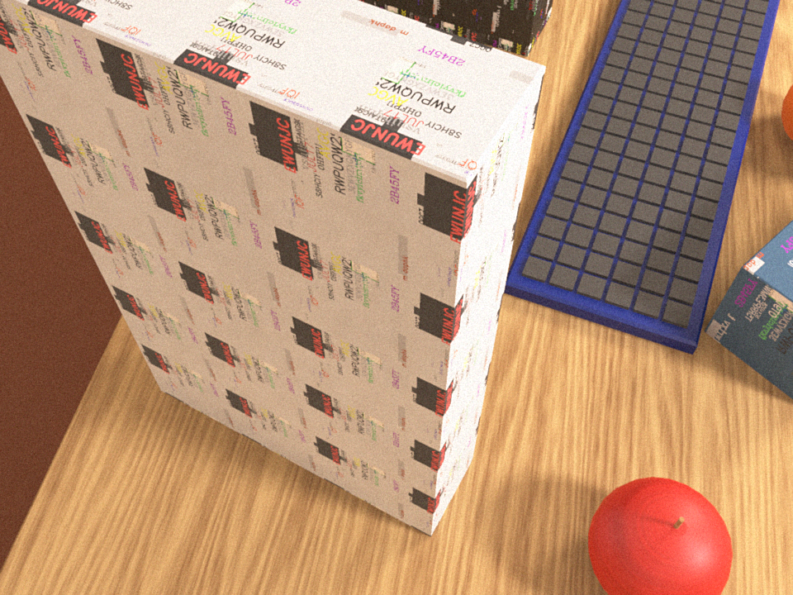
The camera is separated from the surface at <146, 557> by 465 mm.
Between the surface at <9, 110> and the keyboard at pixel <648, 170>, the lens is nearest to the keyboard at pixel <648, 170>.
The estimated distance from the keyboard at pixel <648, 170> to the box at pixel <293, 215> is 398 mm.
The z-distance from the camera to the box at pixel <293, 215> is 281 mm.
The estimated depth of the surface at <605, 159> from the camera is 612 mm.
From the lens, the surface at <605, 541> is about 419 mm away.
